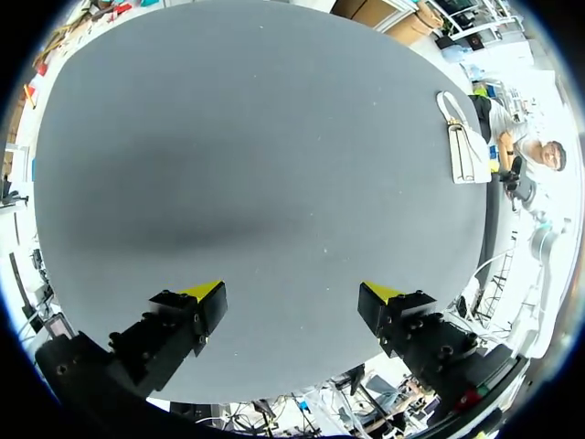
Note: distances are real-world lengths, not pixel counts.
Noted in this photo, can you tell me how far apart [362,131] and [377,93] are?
8.4 cm

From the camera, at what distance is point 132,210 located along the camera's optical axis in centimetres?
16.0

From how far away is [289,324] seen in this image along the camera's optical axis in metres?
0.234

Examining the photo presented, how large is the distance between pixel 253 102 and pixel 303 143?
74 mm

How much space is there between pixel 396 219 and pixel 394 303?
0.223 meters

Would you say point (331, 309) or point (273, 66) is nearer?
point (273, 66)

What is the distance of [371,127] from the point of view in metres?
0.235

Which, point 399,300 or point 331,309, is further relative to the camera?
point 331,309

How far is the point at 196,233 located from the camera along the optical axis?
0.613 ft

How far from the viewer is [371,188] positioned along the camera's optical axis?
0.805ft

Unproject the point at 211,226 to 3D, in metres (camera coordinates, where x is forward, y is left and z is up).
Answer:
(0.191, 0.084, -0.009)

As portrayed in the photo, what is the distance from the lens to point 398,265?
0.928ft

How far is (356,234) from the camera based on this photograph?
0.246 metres

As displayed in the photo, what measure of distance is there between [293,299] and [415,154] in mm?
299

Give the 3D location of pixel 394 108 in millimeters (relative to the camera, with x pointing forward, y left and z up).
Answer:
(246, -166, 178)

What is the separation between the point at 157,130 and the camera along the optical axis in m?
0.158

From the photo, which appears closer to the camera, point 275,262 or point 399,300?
point 399,300

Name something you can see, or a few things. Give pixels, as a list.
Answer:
- bag [465, 151]
